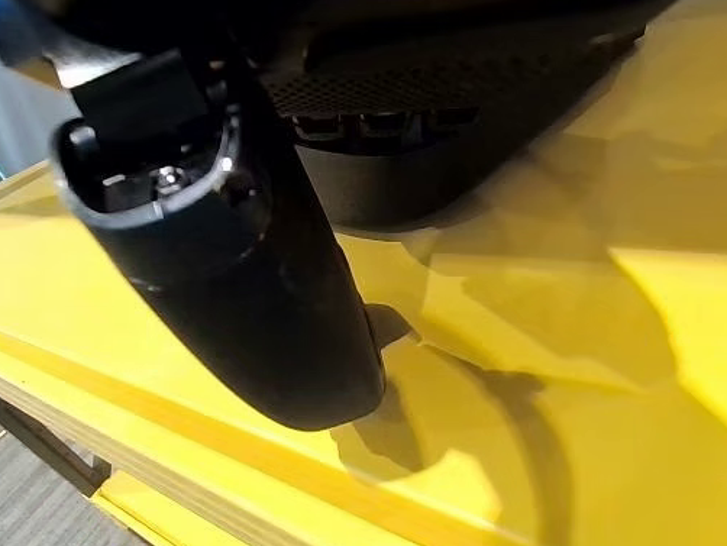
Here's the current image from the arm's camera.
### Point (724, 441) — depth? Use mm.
~94 millimetres

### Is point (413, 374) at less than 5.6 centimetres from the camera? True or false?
False

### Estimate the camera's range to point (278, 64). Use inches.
~2.4 inches

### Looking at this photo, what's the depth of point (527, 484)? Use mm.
~94 millimetres

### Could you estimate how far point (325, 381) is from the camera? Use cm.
~7.4 centimetres

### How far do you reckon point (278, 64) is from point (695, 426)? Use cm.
~11.2 centimetres

